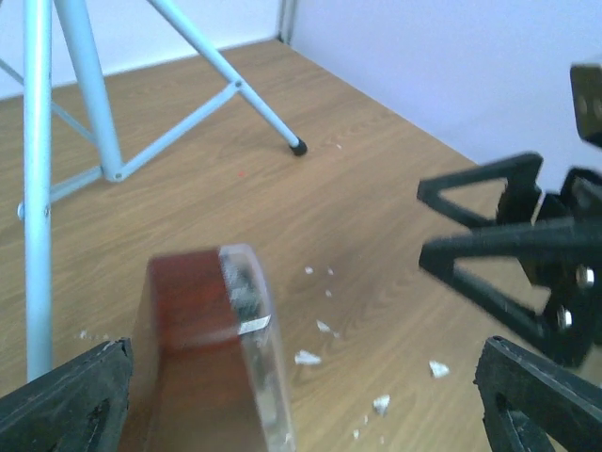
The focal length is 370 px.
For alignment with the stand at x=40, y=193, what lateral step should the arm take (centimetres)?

left 15.3

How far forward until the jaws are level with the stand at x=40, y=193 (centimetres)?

13.2

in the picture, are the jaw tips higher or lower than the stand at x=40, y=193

lower

